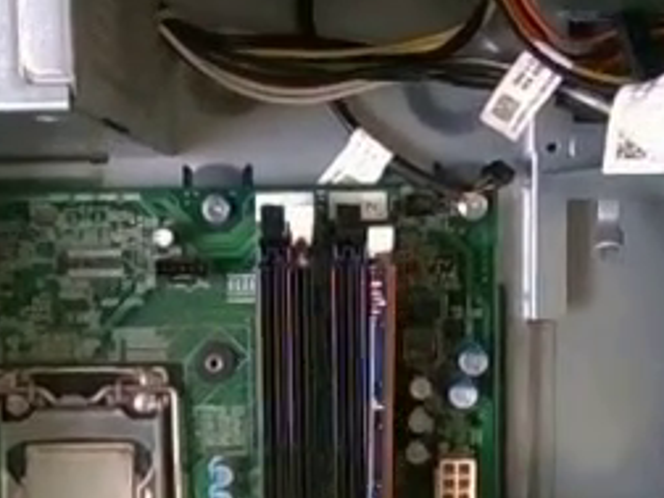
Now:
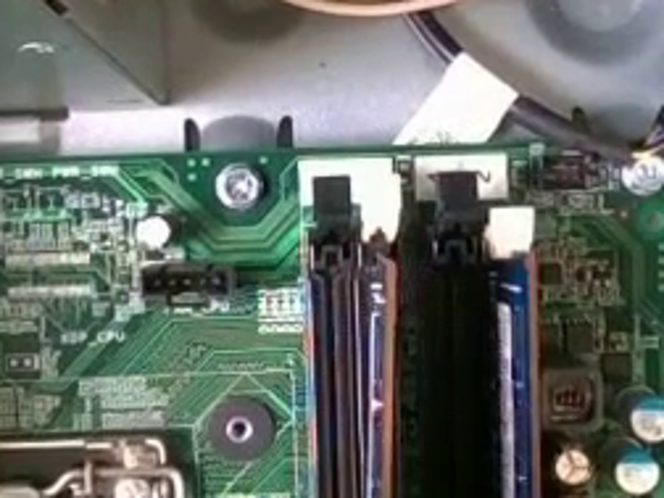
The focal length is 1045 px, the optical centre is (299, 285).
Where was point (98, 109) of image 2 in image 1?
[128, 157]
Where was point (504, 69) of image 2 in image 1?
[386, 138]
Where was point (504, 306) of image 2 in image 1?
[374, 288]
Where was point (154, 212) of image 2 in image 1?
[162, 224]
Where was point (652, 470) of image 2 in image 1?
[472, 393]
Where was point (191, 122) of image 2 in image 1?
[186, 167]
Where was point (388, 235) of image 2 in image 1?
[307, 242]
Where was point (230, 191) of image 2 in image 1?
[211, 211]
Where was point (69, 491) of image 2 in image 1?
[105, 399]
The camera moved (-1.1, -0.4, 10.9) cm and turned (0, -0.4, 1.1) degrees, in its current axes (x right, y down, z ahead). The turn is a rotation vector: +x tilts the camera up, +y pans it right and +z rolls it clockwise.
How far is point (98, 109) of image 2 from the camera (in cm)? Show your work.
Match in image 1: (128, 157)
Lens distortion: small
With the camera's turn undone = (128, 157) rotated by (0, 0.4, -1.1) degrees = (133, 160)
Disparity in y = 160 - 109 = 51 px
Pixels from centre = 160 - 285 = -125 px
Depth = (focal length × move down - pixels from centre × move ahead) / disparity = (1045 × (-0.4) - (-125) × 10.9) / 51 = (-418 - (-1362.5)) / 51 = 944.5 / 51 = 18.5 cm
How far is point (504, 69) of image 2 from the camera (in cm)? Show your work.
Match in image 1: (386, 138)
Lens distortion: small
With the camera's turn undone = (386, 138) rotated by (0, 0.4, -1.1) degrees = (391, 136)
Disparity in x = 391 - 504 = -113 px
Pixels from centre = 391 - 299 = 92 px
Depth = (focal length × move right - pixels from centre × move ahead) / disparity = (1045 × (-1.1) - 92 × 10.9) / (-113) = (-1149.5 - 1002.8) / (-113) = -2152.3 / (-113) = 19.0 cm
